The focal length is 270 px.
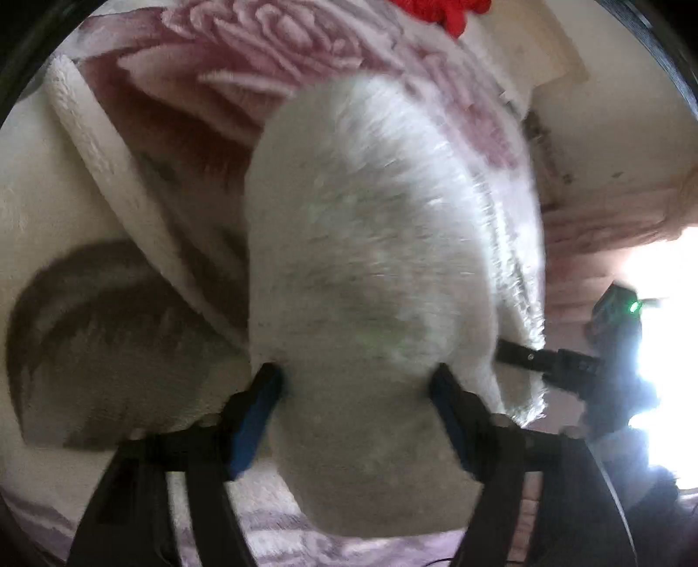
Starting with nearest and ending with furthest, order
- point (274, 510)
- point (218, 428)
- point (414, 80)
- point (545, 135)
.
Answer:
point (218, 428)
point (274, 510)
point (414, 80)
point (545, 135)

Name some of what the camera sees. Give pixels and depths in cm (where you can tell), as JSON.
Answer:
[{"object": "floral blanket", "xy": [87, 305]}, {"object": "red cloth", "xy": [441, 11]}, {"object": "fluffy white garment", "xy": [374, 271], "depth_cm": 10.4}]

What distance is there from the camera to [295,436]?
10.1cm

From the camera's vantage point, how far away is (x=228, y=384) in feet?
0.506

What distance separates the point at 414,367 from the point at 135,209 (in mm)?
178

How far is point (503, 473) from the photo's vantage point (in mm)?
48

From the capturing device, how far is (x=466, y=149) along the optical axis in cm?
38.6

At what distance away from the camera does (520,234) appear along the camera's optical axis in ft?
1.644

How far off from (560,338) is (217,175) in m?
1.637

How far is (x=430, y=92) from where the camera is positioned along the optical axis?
35.3 centimetres

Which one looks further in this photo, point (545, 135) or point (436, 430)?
point (545, 135)

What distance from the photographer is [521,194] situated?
1.870ft

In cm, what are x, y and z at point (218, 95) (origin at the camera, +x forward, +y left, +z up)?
(14.8, 10.6, 16.0)

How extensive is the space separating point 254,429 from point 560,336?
1622 mm

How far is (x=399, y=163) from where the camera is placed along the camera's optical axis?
110 mm

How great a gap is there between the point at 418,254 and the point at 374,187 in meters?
0.034

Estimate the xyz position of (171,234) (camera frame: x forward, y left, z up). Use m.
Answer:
(0.133, 0.111, 0.037)

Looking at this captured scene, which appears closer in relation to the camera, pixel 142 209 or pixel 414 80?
pixel 142 209
